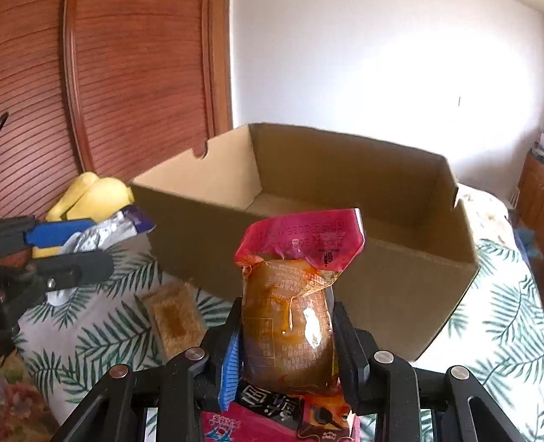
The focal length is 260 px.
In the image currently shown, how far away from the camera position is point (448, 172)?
24.6cm

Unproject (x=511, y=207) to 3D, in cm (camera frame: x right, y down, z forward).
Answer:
(182.2, -14.7, 137.0)

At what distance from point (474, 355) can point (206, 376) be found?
25.9cm

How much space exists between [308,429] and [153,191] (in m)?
0.21

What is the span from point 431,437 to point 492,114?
6.841 feet

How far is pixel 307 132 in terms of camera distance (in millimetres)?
365

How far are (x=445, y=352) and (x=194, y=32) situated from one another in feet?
4.46

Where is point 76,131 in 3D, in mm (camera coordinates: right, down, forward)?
(-639, -303, 638)

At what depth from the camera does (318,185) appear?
0.40 metres

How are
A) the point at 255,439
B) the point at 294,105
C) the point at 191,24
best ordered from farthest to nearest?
the point at 294,105, the point at 191,24, the point at 255,439

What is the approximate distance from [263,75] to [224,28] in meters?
0.57

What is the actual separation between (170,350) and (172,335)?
0.02 m

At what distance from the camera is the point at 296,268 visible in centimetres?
9.7

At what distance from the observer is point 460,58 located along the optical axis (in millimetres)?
1193

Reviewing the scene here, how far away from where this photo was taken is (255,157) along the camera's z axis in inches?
16.87

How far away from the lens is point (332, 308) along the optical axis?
0.323 ft

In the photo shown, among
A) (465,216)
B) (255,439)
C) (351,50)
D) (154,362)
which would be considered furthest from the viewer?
(351,50)

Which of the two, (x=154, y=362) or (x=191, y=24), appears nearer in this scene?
(x=154, y=362)

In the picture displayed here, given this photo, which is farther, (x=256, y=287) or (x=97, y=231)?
(x=97, y=231)

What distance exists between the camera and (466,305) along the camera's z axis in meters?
0.23

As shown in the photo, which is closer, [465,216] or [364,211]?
[465,216]

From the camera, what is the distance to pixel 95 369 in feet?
0.60

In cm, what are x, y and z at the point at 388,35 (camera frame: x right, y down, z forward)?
(79.0, -133.8, 137.1)
